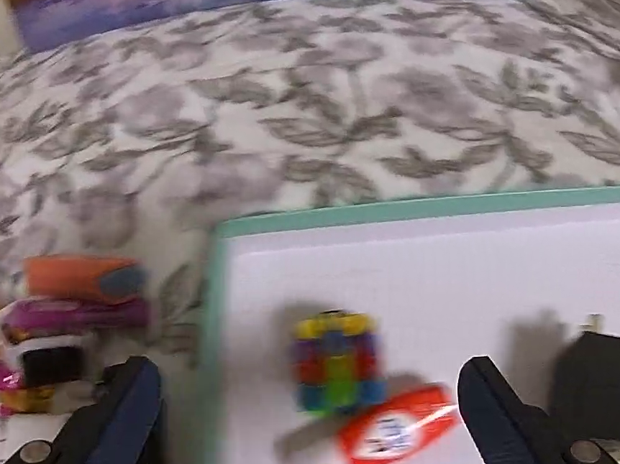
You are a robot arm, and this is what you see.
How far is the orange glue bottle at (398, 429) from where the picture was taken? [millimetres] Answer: That's 167 millimetres.
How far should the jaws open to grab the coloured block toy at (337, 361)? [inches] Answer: roughly 1.3 inches
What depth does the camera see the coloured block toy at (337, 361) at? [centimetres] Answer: The camera is 17.1 centimetres from the coloured block toy at (337, 361).
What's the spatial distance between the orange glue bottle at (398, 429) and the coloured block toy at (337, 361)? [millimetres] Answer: Around 39 millimetres.
